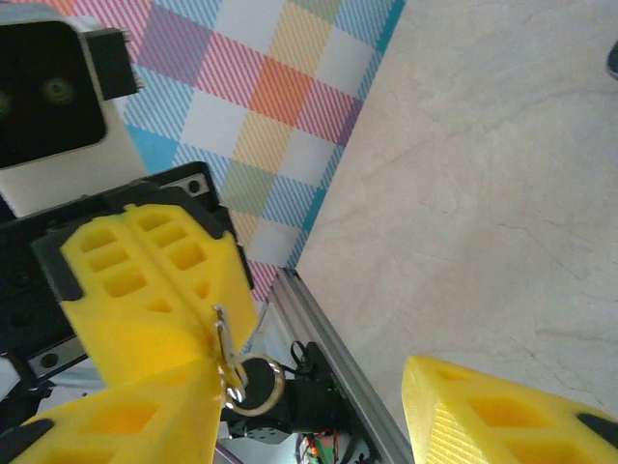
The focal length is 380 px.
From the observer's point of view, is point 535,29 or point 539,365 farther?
point 535,29

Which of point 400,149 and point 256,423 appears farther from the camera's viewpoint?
point 400,149

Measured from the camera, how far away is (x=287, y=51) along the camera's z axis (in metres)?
0.612

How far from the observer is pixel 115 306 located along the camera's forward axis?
0.320 feet

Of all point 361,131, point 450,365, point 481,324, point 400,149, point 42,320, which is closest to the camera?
point 450,365

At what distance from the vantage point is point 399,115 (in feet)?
1.711

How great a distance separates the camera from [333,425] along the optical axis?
468mm

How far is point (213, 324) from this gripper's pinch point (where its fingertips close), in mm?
27

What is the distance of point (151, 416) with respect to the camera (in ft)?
0.225

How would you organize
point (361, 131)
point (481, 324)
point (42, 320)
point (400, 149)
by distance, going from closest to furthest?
point (42, 320) < point (481, 324) < point (400, 149) < point (361, 131)

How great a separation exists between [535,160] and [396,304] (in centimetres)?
20.6

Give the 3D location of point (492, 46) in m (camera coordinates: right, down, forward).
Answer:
(0.201, -0.199, 0.401)

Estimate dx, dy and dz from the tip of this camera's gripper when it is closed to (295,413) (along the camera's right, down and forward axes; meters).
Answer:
(-0.011, 0.176, 0.350)

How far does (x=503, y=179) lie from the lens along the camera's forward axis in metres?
0.351

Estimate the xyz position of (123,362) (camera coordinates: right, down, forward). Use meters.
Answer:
(-0.047, 0.033, 0.097)

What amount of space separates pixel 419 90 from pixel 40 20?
18.23 inches

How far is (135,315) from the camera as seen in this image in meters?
0.095

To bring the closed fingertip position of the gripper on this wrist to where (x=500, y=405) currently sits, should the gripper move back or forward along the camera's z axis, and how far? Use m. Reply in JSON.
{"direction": "back", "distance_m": 0.023}

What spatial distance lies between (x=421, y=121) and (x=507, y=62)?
4.66 inches

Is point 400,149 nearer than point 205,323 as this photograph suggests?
No

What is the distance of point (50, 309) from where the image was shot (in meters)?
0.142

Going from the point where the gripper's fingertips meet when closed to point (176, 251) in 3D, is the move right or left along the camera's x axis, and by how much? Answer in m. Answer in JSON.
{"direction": "left", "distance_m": 0.041}

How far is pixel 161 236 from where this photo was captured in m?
0.123

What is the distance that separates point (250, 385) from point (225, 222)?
30.1 cm

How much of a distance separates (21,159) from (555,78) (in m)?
0.390

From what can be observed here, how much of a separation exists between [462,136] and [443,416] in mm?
397

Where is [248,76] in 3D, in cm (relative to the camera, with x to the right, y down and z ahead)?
(-9.0, -25.1, 60.7)
